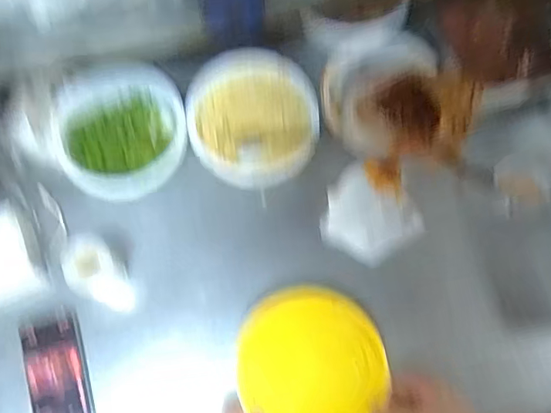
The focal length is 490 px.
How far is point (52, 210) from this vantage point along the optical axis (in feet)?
2.127

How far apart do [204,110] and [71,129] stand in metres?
0.181

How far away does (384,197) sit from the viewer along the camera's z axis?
681 millimetres

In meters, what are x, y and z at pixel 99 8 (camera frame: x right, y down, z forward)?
(-0.174, -0.196, 0.478)

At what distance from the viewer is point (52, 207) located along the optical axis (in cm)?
64.9

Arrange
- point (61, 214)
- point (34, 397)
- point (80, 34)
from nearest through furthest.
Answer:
point (80, 34) → point (34, 397) → point (61, 214)

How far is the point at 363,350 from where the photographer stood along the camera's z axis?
56.0 centimetres

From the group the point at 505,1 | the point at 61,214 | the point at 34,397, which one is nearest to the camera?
the point at 34,397

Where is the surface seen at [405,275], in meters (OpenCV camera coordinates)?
(0.169, 0.090, 0.654)

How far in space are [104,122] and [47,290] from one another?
23.8 cm

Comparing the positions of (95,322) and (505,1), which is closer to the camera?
(95,322)

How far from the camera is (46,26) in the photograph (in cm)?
47.3

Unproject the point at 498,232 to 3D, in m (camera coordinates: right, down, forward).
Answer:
(0.293, 0.034, 0.669)

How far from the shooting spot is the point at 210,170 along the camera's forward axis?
25.38 inches

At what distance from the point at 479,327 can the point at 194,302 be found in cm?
36.3

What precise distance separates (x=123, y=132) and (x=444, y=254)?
464 millimetres

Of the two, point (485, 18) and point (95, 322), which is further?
point (485, 18)

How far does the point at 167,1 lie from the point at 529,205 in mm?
526

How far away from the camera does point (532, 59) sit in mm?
704

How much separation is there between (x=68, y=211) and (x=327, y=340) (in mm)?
378

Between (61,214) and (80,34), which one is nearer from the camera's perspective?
(80,34)

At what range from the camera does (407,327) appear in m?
0.633

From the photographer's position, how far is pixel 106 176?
647 millimetres
